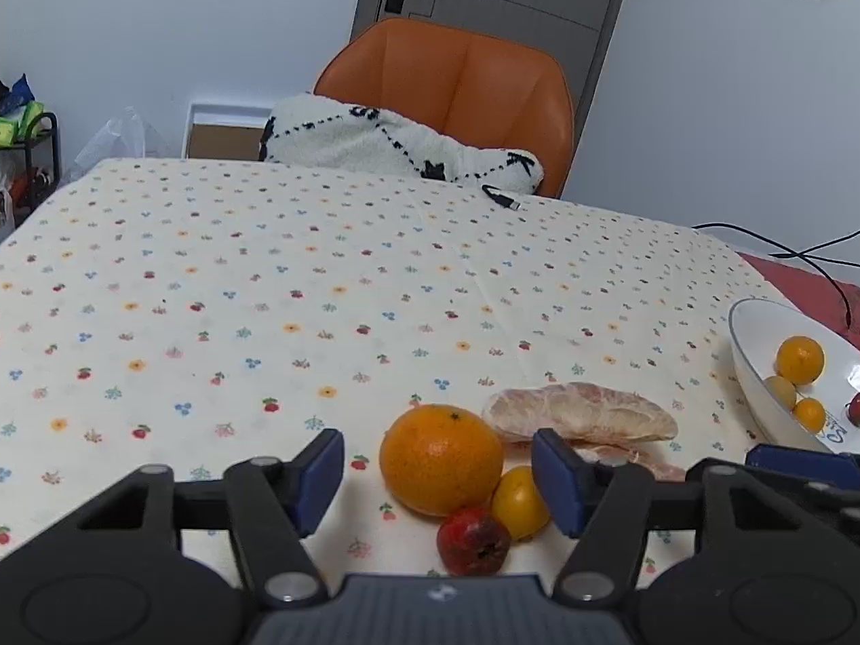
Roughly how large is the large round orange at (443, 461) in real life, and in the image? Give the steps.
Actual size: about 4.4 cm
Opposite edges: (380, 445), (500, 477)
Size in pixels = sqrt((500 - 380)^2 + (477 - 445)^2) = 124 px
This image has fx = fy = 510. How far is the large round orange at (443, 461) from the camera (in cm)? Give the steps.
Distance from the camera = focal length * actual size / size in pixels = 510 * 4.4 / 124 = 18.1 cm
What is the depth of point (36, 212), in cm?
28.4
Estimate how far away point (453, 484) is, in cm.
16.5
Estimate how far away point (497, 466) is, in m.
0.175
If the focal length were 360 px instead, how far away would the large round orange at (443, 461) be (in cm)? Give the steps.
Distance from the camera = focal length * actual size / size in pixels = 360 * 4.4 / 124 = 12.8 cm
